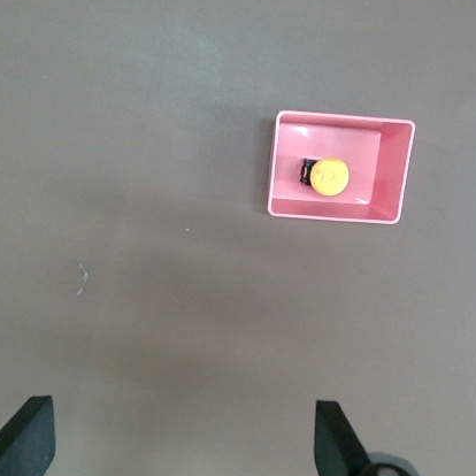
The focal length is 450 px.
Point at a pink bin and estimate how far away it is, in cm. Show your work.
Pixel: (374, 146)
Opposite edges: (272, 162), (406, 173)
Span in the image = sqrt((406 - 272)^2 + (173 - 162)^2) = 134 px
Physical span: about 14.9 cm
Depth = focal length * physical span / span in the image = 450 * 14.9 / 134 = 50.0 cm
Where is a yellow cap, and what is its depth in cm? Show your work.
Pixel: (328, 177)
Opposite edges: (309, 176), (348, 176)
Span in the image = 348 - 309 = 39 px
Physical span: about 4.0 cm
Depth = focal length * physical span / span in the image = 450 * 4.0 / 39 = 46.2 cm
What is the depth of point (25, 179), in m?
0.53
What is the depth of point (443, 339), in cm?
59.5
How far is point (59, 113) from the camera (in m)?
0.51
